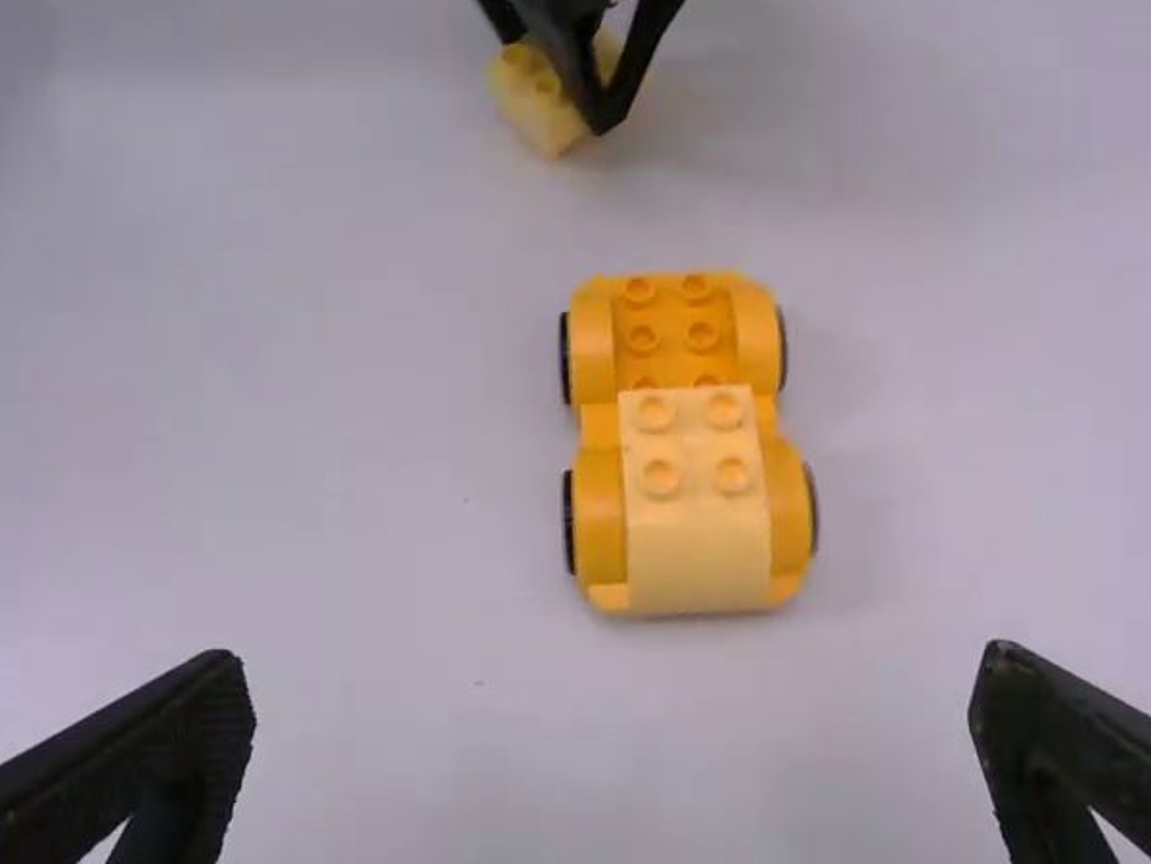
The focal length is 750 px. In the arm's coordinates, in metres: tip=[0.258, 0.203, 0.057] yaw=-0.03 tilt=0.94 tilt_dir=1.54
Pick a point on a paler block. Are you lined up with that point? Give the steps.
Paler block: at (696, 522)
Going straight down, the gripper lands at: (613, 747)
Error right in the image ~ 0.019 m
Error up in the image ~ 0.043 m
Image right, in the arm's axes = (cos(yaw), sin(yaw)) = (cos(-0.03), sin(-0.03)) = (1.000, -0.030)
Image up, in the arm's axes = (-sin(yaw), cos(yaw)) = (0.030, 1.000)
Move = error right * image right + error up * image up = 0.019 * (1.000, -0.030) + 0.043 * (0.030, 1.000) = (0.020, 0.042) m
Target = tip + move = (0.258, 0.203) + (0.020, 0.042) = (0.278, 0.245) m
Length of the move = sqrt(0.020**2 + 0.042**2) = 0.047 m
Lined up (within 0.02 m)? 0.047 >= 0.02, so no
